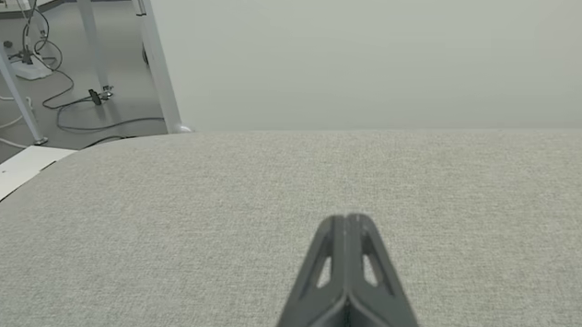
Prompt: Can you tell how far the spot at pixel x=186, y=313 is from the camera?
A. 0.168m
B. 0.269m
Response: B

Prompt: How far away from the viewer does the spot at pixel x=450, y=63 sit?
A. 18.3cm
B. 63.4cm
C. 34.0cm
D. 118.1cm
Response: B

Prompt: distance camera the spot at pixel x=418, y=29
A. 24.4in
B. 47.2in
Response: A

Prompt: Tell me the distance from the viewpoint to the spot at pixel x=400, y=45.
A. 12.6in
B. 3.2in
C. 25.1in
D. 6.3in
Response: C

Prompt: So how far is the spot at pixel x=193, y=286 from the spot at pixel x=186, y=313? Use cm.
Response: 2.1cm

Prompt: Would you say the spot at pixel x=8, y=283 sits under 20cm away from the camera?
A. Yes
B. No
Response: B

